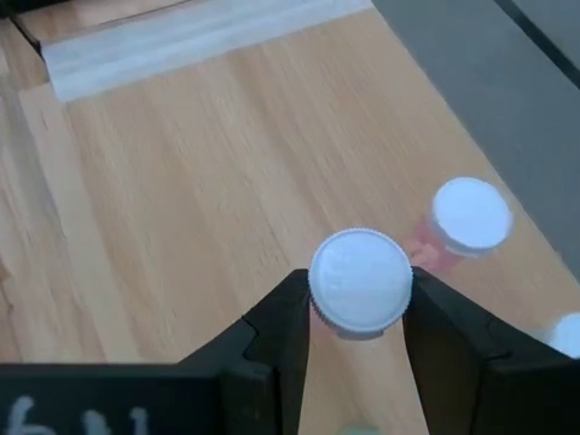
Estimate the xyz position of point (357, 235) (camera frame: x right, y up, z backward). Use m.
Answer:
(0.017, -0.004, -0.100)

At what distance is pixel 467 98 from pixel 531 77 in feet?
1.001

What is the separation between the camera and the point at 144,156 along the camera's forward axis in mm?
205

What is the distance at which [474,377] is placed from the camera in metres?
0.063

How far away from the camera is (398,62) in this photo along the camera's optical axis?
23.0 cm

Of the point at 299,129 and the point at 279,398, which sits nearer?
the point at 279,398

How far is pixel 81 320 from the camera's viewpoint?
316 mm

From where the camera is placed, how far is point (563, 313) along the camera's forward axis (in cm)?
17.3

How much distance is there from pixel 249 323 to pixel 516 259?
16.2cm

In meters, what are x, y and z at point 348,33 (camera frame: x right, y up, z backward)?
(0.036, 0.113, -0.239)

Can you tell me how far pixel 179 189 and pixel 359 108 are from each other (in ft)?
0.349

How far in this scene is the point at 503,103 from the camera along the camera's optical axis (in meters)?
1.421

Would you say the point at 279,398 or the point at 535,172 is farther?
the point at 535,172

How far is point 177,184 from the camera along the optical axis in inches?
7.82

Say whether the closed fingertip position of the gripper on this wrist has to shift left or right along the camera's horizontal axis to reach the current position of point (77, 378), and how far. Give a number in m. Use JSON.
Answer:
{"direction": "left", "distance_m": 0.037}

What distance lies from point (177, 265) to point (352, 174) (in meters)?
0.096

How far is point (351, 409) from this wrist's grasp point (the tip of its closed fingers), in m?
0.079

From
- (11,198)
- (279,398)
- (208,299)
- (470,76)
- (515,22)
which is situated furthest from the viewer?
(515,22)

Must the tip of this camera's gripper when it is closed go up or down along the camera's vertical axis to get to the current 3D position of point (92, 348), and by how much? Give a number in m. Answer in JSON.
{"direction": "down", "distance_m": 0.081}

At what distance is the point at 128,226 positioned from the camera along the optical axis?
19.0 cm

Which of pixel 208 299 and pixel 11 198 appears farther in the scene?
pixel 11 198

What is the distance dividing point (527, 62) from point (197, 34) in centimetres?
170.0

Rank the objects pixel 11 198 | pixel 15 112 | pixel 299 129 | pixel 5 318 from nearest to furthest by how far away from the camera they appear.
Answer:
pixel 299 129 < pixel 5 318 < pixel 11 198 < pixel 15 112

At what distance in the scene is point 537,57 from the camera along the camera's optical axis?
1.517 m

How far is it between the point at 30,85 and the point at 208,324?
1.208ft

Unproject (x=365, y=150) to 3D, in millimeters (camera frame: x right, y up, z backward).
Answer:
(41, 36, -207)

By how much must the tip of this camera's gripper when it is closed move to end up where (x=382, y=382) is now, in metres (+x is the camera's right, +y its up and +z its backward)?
(0.021, -0.051, -0.055)
